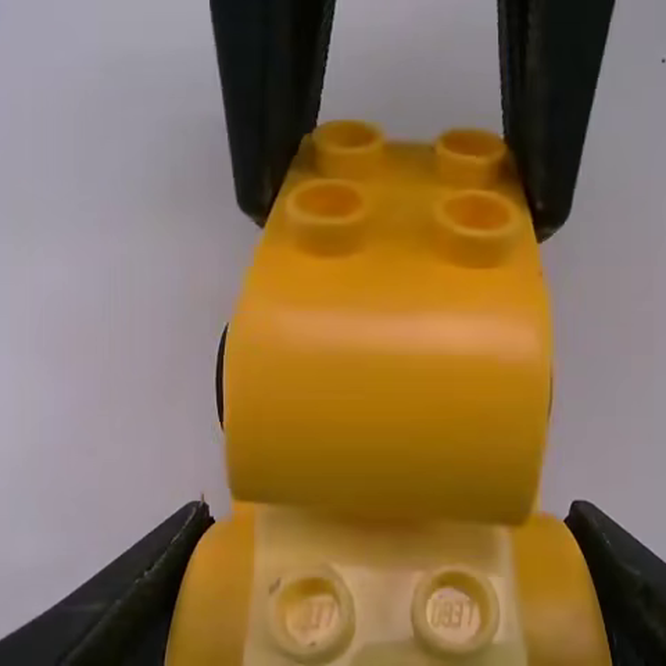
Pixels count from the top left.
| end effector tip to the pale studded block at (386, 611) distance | 4 cm |
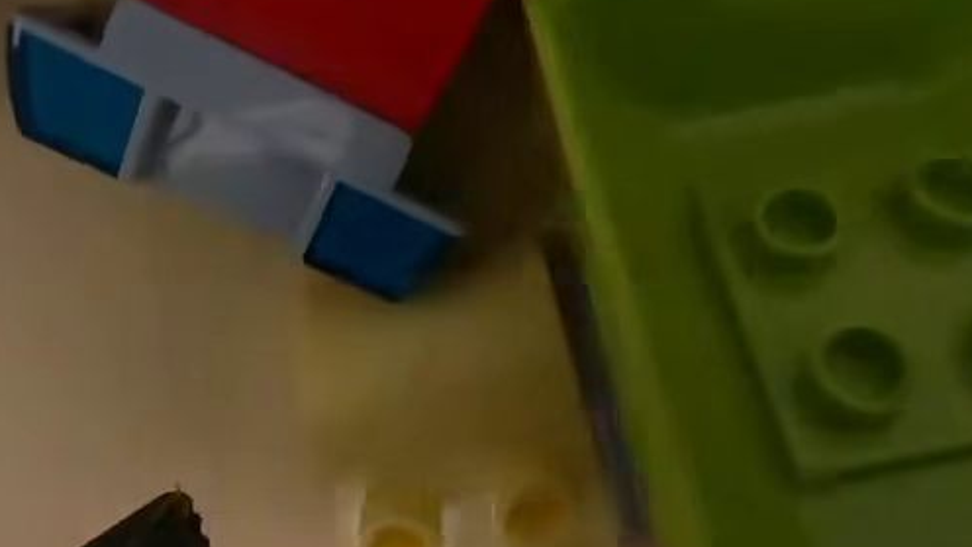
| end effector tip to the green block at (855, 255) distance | 5 cm |
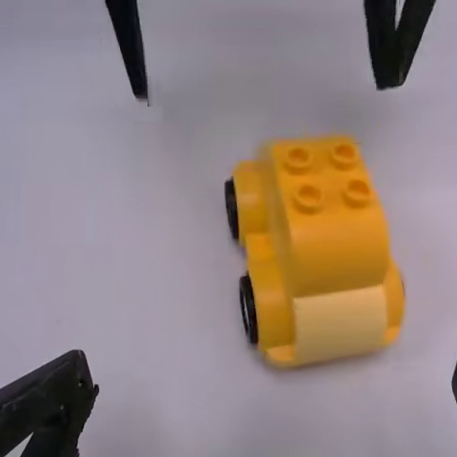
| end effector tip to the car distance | 5 cm |
